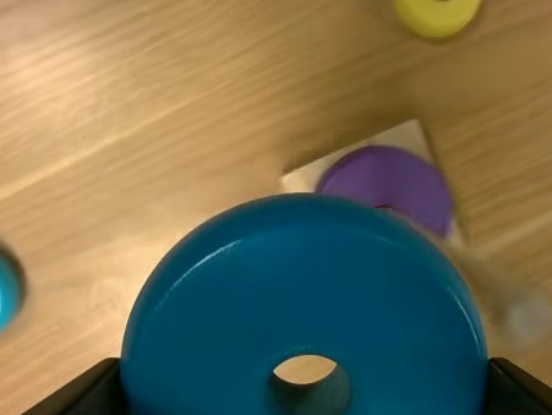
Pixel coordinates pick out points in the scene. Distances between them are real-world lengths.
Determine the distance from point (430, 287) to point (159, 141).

Approximately 23.7 centimetres.

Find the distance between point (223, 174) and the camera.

Approximately 28.9 centimetres.

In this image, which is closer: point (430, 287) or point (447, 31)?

Point (430, 287).

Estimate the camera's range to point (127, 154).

Approximately 28.7 centimetres.

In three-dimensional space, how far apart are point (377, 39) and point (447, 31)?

Approximately 3.9 centimetres.

